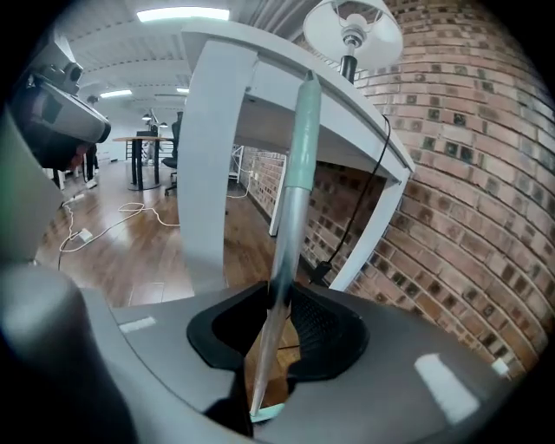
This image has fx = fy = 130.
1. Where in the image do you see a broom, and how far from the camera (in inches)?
293,173, 3.7 in
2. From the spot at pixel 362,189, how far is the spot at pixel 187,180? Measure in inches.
roughly 24.4 in
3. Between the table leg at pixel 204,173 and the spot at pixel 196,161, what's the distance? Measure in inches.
roughly 0.5 in
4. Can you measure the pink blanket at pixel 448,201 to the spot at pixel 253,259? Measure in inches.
not in the image
